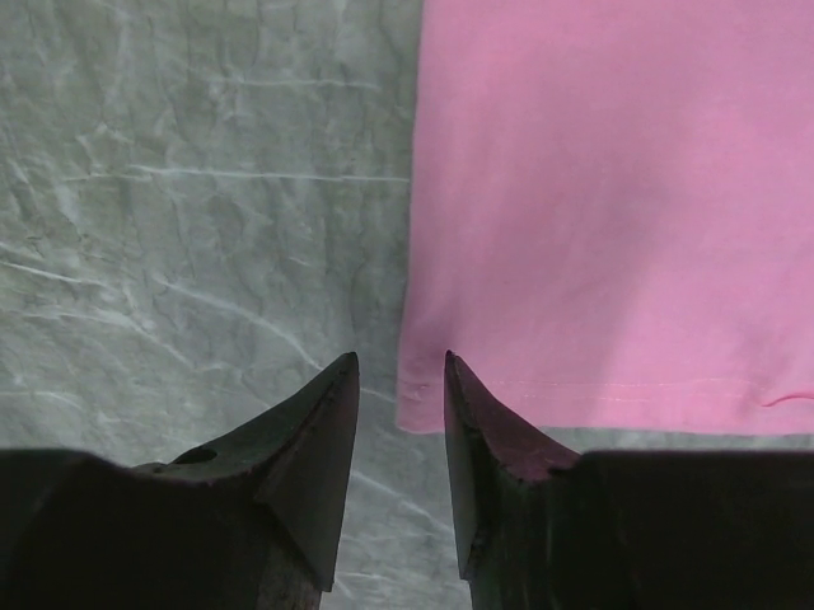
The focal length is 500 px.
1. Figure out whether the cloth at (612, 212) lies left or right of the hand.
right
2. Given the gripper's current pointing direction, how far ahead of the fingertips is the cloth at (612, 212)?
23 mm
